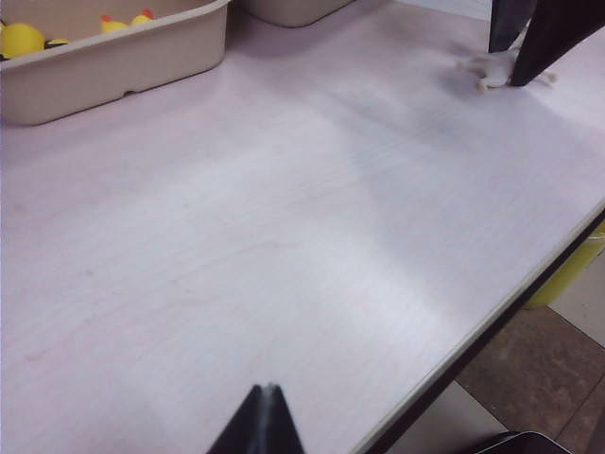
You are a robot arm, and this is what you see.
To be in line with the yellow doll at x=21, y=40, the fingertips should slide 17.4 cm to the left.
The camera is separated from the yellow doll at x=21, y=40 by 26.8 cm.
